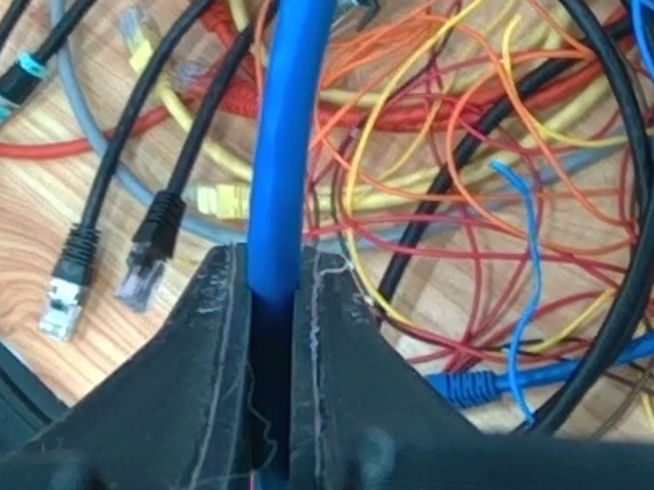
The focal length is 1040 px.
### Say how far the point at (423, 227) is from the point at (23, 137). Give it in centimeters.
They're about 18.0 centimeters apart.

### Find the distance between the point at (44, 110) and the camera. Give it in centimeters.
42.5 centimeters from the camera.

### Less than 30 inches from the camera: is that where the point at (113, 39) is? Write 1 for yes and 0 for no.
1

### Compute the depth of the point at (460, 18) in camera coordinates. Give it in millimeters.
It's about 372 millimeters away.

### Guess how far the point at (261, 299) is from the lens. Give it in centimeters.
The depth is 12.9 centimeters.

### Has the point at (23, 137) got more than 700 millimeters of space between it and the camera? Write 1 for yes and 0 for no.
0

